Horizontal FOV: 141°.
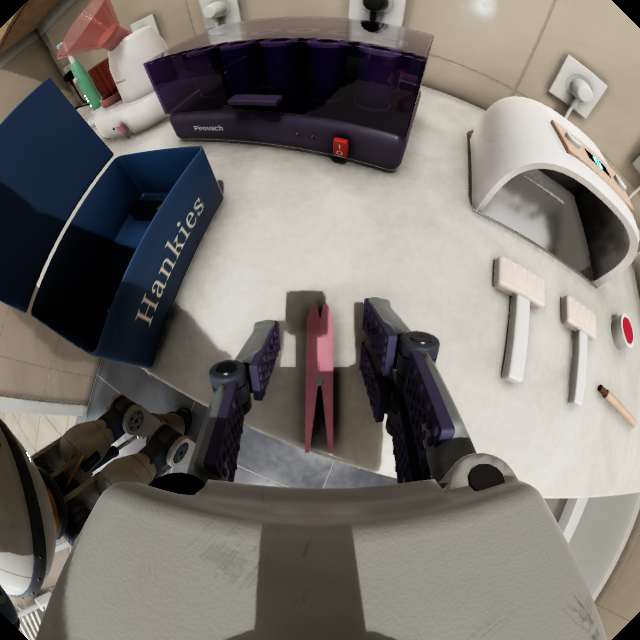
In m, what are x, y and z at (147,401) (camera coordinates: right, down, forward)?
(-0.767, 0.363, 0.946)

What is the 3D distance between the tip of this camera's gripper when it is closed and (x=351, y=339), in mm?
44

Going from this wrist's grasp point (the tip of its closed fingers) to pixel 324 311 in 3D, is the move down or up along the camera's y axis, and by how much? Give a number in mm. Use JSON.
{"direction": "up", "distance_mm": 20}

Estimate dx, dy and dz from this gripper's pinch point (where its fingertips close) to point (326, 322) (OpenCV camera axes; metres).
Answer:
(0.004, -0.014, 0.030)

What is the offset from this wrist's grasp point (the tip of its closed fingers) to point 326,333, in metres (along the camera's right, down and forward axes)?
(0.003, -0.007, 0.028)

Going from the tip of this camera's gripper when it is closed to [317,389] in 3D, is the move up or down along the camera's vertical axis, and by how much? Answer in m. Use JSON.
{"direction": "down", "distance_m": 0.028}

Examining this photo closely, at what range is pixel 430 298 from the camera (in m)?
0.18

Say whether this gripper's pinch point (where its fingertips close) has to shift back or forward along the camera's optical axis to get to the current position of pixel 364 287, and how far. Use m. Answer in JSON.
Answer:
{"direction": "forward", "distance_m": 0.050}

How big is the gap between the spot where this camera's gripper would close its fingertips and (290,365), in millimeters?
42

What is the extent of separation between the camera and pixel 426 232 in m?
0.19

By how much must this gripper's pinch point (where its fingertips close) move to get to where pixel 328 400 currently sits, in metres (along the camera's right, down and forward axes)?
(0.004, 0.031, 0.017)

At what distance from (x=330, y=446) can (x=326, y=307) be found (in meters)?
0.08

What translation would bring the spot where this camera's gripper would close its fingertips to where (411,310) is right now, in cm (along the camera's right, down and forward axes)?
(6.3, -2.2, 4.5)

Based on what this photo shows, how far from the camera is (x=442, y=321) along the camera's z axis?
0.564 feet

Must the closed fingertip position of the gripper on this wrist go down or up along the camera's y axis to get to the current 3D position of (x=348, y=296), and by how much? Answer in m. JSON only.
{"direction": "up", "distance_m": 0.031}

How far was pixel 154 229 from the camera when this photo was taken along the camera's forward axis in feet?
0.43

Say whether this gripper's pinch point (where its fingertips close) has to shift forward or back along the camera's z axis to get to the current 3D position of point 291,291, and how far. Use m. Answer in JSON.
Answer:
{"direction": "forward", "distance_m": 0.049}

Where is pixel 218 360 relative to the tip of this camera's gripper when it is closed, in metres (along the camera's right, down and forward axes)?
(-0.069, 0.012, 0.035)
